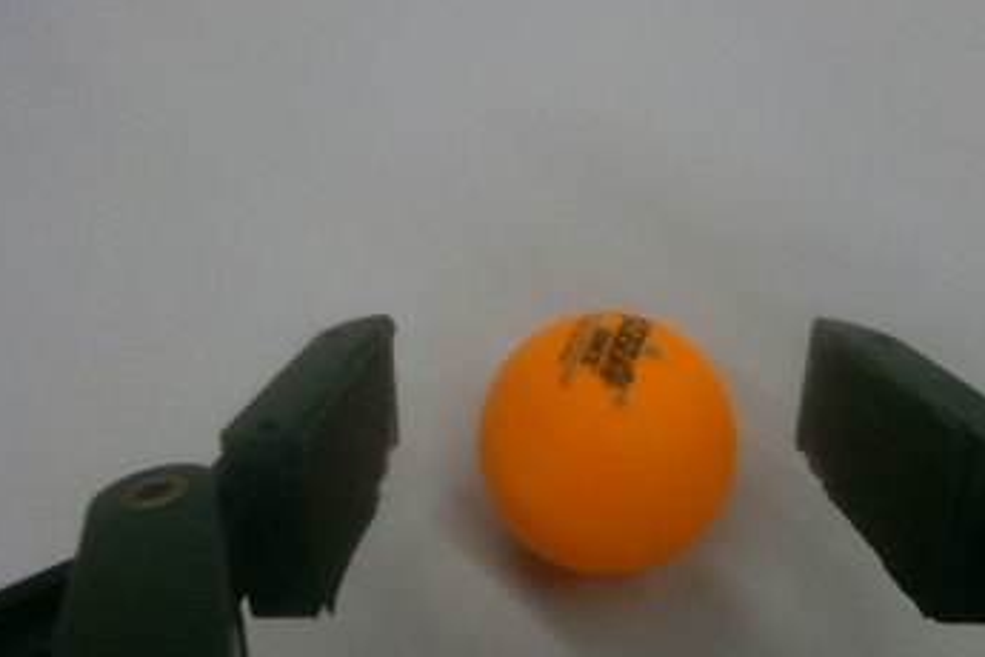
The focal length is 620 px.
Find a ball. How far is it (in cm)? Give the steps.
Location: (609, 438)
Edge pixels: (606, 312), (606, 575)
Span in pixels = 575 − 312 = 263 px
Physical span ≈ 3.9 cm
Depth = focal length × physical span ÷ span in pixels = 620 × 3.9 ÷ 263 = 9.2 cm
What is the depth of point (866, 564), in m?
0.11
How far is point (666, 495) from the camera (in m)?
0.09
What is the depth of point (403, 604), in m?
0.11
